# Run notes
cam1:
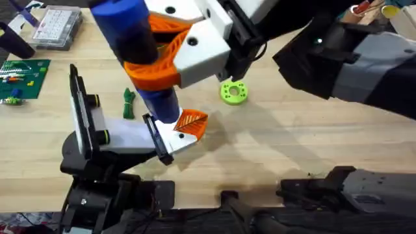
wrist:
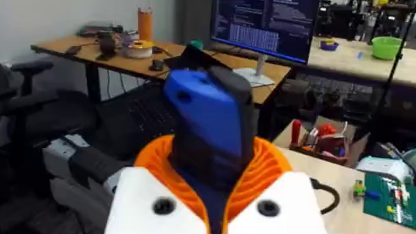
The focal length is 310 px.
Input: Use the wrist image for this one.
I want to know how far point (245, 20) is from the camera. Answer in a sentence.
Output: The camera's distance to point (245, 20) comes out to 1.62 meters.
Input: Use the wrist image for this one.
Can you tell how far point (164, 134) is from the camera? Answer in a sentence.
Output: The camera's distance to point (164, 134) comes out to 0.97 meters.
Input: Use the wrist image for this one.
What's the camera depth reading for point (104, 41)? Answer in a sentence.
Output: Looking through the camera, point (104, 41) is about 2.08 meters away.
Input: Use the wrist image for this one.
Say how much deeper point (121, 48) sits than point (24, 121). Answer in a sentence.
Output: The distance from the camera to point (121, 48) exceeds that to point (24, 121) by 0.49 meters.
